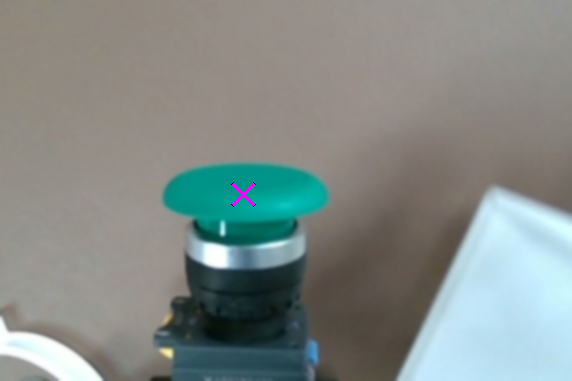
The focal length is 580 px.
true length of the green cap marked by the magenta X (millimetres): 37
